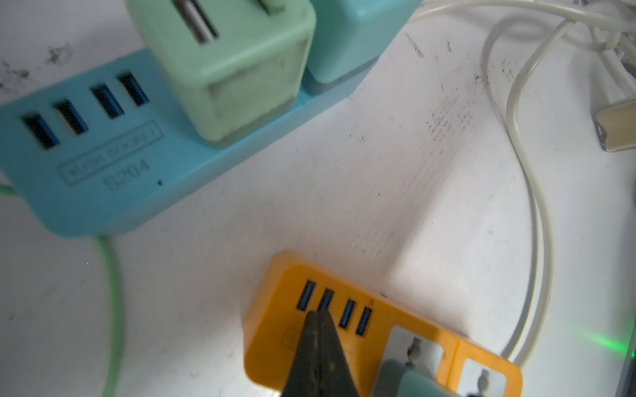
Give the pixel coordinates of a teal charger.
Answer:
(413, 381)

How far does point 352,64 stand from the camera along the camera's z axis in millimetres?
91

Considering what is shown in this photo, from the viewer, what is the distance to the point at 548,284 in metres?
0.172

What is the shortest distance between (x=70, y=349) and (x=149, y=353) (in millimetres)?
28

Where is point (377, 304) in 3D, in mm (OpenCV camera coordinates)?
(26, 45, 97)

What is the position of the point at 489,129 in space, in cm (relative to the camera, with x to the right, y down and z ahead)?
(12.7, -4.5, 16.4)

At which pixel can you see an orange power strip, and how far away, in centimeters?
(272, 330), 8.7 centimeters

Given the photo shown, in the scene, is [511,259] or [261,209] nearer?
[261,209]

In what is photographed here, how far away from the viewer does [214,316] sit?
4.15 inches

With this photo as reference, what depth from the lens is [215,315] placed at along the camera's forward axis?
10.5cm

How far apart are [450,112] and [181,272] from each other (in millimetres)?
185

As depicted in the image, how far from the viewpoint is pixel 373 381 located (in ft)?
0.307

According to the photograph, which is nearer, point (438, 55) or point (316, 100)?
point (316, 100)

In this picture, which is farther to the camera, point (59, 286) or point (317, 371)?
point (59, 286)

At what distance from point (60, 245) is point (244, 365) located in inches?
3.45

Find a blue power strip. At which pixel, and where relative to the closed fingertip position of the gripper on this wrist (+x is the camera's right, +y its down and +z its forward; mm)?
(102, 192), offset (-68, -51, -24)

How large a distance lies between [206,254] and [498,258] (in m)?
0.190

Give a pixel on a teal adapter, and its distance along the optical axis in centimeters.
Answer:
(350,35), 7.1 centimeters

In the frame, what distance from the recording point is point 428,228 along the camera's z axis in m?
0.143

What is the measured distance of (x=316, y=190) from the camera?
0.123 m

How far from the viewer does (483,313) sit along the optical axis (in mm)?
152

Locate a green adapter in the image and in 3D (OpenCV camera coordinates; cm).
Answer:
(240, 68), at (-1.9, -3.0, 5.6)
